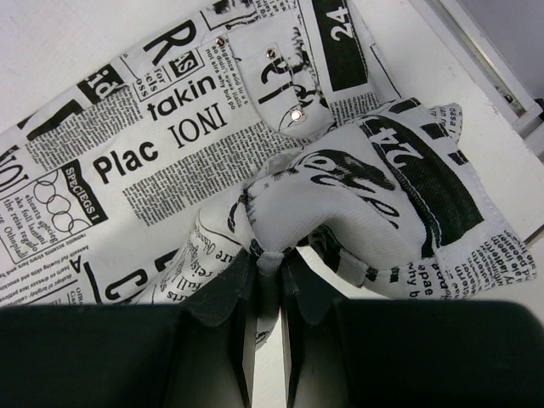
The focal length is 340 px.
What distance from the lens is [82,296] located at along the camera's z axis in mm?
293

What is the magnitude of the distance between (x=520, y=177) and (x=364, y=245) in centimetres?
23.8

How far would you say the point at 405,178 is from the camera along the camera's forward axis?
0.472ft

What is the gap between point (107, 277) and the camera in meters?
0.29

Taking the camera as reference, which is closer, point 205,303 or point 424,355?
point 424,355

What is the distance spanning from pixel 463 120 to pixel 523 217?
0.11m

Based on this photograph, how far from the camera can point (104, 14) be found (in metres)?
0.26

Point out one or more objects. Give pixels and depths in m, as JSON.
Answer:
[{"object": "fabric", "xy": [340, 188], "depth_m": 0.129}]

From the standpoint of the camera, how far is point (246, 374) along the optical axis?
3.53 inches

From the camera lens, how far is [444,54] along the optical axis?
0.870 ft

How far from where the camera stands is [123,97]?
26.7cm

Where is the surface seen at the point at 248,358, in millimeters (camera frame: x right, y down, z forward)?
(-6, 45, 97)

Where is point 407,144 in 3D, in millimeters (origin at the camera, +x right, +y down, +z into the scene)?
(63, -26, 152)

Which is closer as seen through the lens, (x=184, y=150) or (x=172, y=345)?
(x=172, y=345)

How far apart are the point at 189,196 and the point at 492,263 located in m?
0.22

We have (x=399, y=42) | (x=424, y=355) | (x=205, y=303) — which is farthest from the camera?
(x=399, y=42)

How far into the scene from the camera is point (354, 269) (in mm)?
144

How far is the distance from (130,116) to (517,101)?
33.1 centimetres
